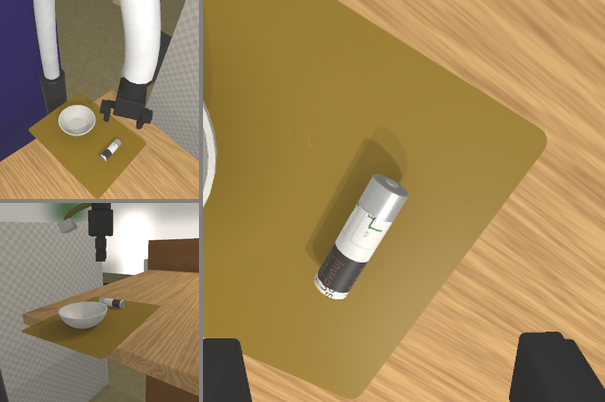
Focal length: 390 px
Prompt: Tell me whether the spot at pixel <518, 253> is closer to the camera than the spot at pixel <262, 60>.
Response: No

Prompt: Tell me whether the spot at pixel <428, 80> is closer to the camera than the spot at pixel <445, 253>.
Response: Yes

Prompt: Tell me whether the spot at pixel <544, 209> is closer to the camera than the spot at pixel <357, 30>.
Response: No

Prompt: Could you tell me how far apart the battery at <360, 236> and the spot at pixel <428, 80> really are? Reply in plain English.
Response: I'd say 84 mm.

Prompt: Give an estimate of the distance between the spot at pixel <262, 60> and the spot at pixel <357, 30>. Reply in plain English.
Response: It comes to 48 mm.

Prompt: Looking at this photo, what's the depth of the battery at <360, 236>? Reply in plain English.
Response: Roughly 197 mm from the viewpoint.

Prompt: Depth of the spot at pixel <493, 39> from the viewer? Reply in plain English.
Response: About 185 mm.

Prompt: How long would a straight line from the spot at pixel <493, 39> to the spot at pixel <544, 209> be? Reply in plain English.
Response: It comes to 94 mm.

